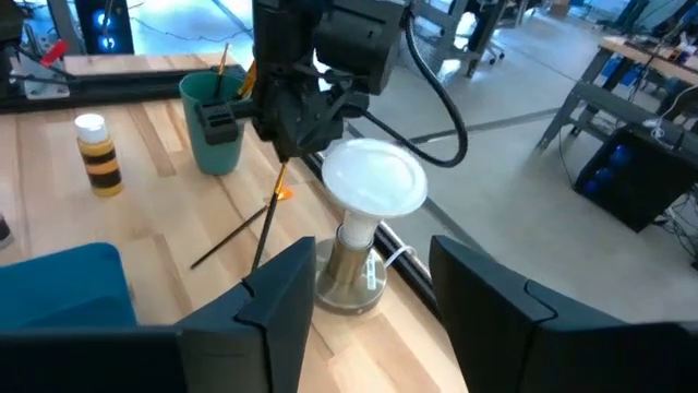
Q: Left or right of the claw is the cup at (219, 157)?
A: The cup at (219, 157) is positioned to the gripper's left.
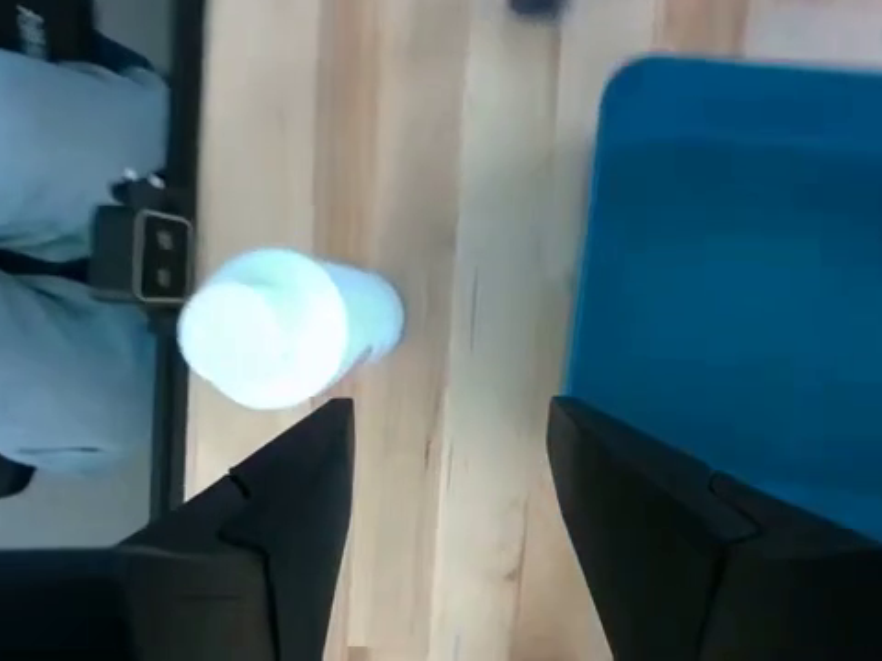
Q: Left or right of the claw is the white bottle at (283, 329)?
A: The white bottle at (283, 329) is positioned to the gripper's left.
